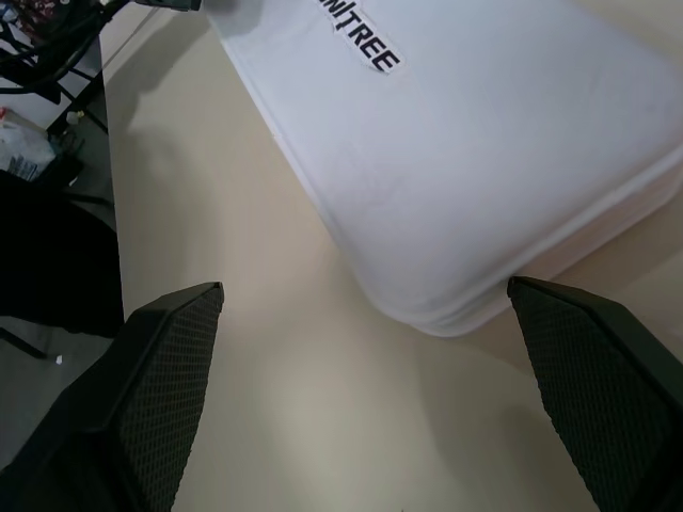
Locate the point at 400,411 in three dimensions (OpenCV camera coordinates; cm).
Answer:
(1.9, 4.6, 12.5)

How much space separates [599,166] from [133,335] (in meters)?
0.10

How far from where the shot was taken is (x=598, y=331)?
0.223ft

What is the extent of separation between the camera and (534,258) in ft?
0.30

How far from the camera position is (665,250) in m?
0.10

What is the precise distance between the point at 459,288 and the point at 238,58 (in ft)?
0.45

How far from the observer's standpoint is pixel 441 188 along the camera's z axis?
10.1cm

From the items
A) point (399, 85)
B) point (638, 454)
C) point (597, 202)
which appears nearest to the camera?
point (638, 454)

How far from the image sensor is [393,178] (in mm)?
111

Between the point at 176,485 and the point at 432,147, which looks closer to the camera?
the point at 176,485

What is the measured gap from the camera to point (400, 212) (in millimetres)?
106

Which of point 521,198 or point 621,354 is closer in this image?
point 621,354

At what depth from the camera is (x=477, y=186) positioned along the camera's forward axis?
96 millimetres

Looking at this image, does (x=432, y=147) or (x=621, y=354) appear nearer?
(x=621, y=354)

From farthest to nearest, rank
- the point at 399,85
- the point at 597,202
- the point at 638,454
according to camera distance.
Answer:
the point at 399,85 → the point at 597,202 → the point at 638,454

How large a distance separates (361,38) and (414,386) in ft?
0.37

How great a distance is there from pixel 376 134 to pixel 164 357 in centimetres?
8.2

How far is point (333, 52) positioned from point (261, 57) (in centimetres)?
3.7

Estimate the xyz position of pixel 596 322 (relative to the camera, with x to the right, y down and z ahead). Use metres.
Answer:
(0.043, 0.011, 0.069)

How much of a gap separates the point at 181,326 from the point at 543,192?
0.256 ft

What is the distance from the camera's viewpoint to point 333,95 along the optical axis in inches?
5.28

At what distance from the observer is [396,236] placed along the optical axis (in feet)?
0.34

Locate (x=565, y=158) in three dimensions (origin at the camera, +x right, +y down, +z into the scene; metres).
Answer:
(0.049, -0.021, 0.089)
